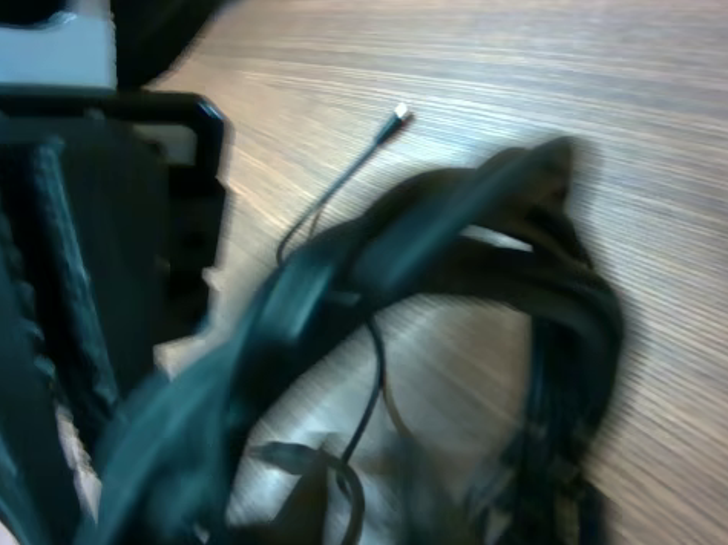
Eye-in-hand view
- the spot at pixel 178,297 distance from viewpoint (mm): 141
- which farther the spot at pixel 13,470 vs the spot at pixel 724,244: spot at pixel 724,244
- closer to viewer the spot at pixel 443,414 vs the spot at pixel 83,147: spot at pixel 83,147
- direct distance the spot at pixel 314,501–the spot at pixel 178,297 (mm): 90
- dist the spot at pixel 724,244 to the spot at pixel 83,147 (mm): 207
- the spot at pixel 642,357 camera distance (mm): 181
